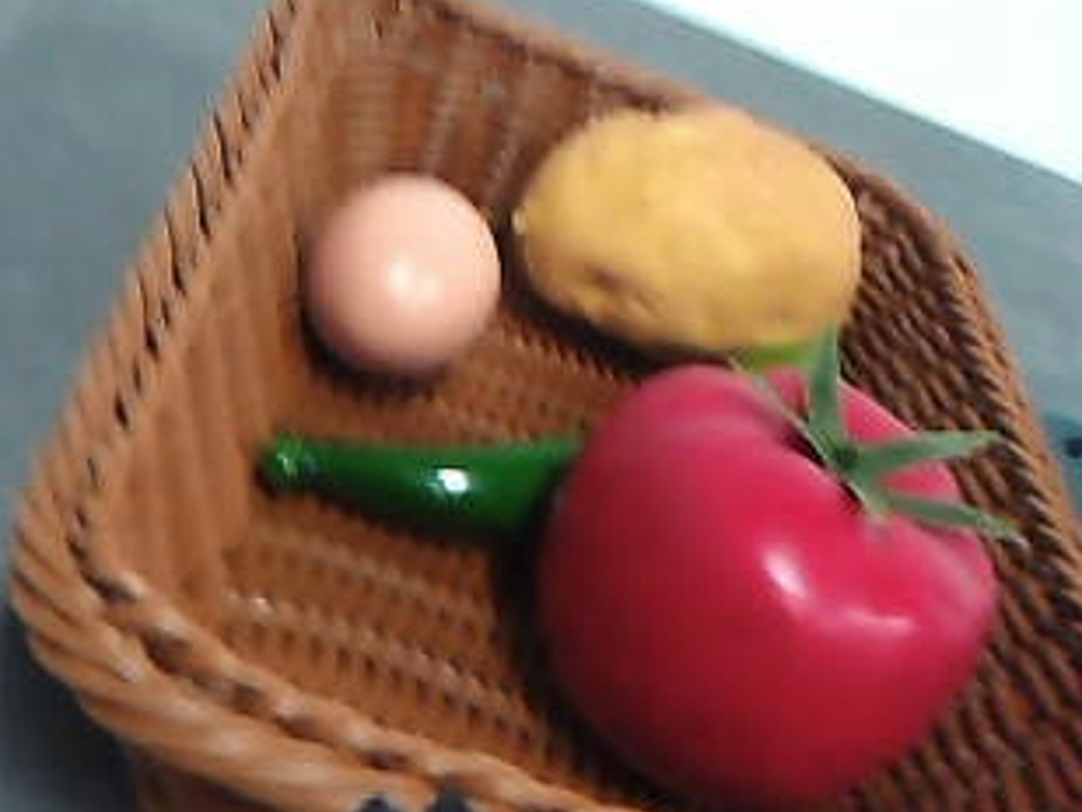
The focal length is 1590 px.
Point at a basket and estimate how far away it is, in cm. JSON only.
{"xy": [320, 631], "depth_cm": 29.5}
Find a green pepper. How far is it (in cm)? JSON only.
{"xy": [421, 477], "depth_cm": 31.5}
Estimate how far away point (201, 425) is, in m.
0.277
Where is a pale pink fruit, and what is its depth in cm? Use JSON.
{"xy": [407, 278], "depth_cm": 34.0}
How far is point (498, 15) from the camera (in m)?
0.436
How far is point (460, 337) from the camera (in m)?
0.351
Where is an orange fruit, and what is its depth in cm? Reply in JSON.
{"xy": [688, 225], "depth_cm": 37.8}
